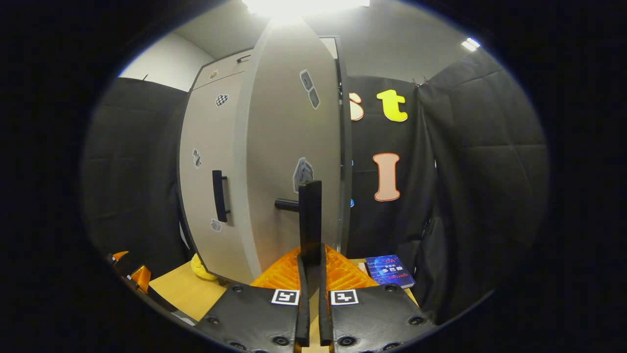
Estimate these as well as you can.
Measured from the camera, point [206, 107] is 35.0 centimeters away.
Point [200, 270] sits 51.0 centimeters from the camera.
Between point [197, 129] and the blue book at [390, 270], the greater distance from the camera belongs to the blue book at [390, 270].
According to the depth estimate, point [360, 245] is 93.0 centimeters from the camera.
